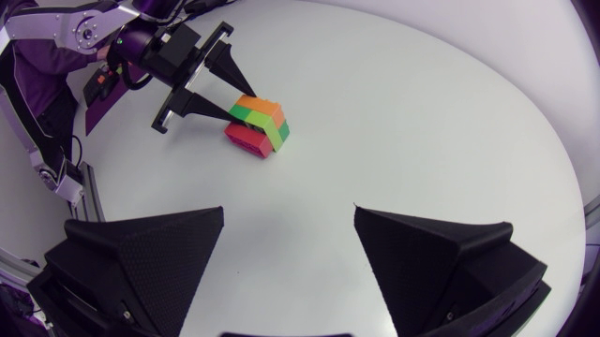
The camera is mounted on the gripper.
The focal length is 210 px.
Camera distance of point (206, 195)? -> Somewhere near 11.2 in.
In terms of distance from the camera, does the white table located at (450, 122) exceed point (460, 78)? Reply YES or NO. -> NO
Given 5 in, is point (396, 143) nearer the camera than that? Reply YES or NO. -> NO
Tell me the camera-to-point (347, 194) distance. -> 10.1 in.
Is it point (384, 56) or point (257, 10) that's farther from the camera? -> Point (257, 10).
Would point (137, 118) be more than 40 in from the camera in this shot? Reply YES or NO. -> NO
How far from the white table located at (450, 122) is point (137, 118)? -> About 26.2 in apart.
